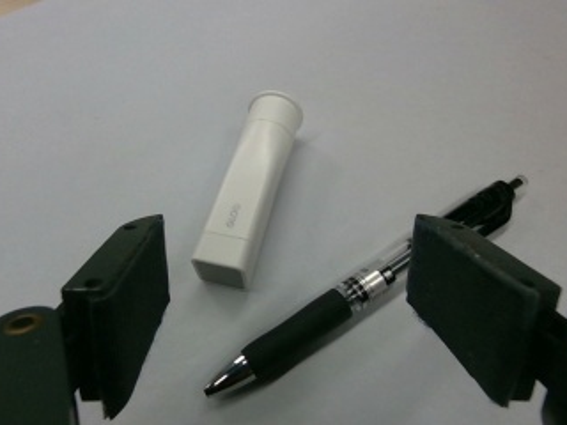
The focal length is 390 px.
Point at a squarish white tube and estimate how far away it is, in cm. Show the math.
Position in the image: (247, 204)
Edge pixels: (223, 180), (275, 197)
Size in the image = √((275 - 223)² + (197 - 180)²) = 55 px
Physical size ≈ 2.2 cm
Depth = focal length × physical size / size in the image = 390 × 2.2 / 55 = 15.6 cm
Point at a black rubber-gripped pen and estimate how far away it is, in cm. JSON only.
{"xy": [360, 287], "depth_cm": 13.4}
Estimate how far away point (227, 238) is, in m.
0.14
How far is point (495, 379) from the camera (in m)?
0.07
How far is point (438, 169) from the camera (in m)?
0.17
